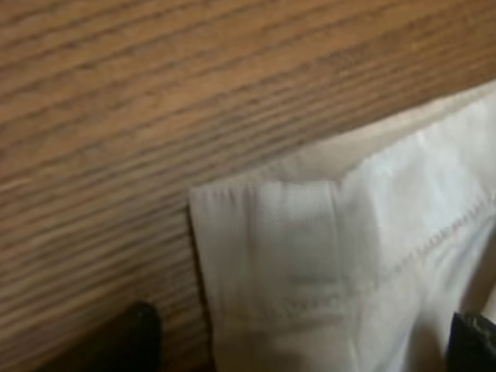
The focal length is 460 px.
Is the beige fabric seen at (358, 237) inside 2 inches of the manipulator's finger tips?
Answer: yes
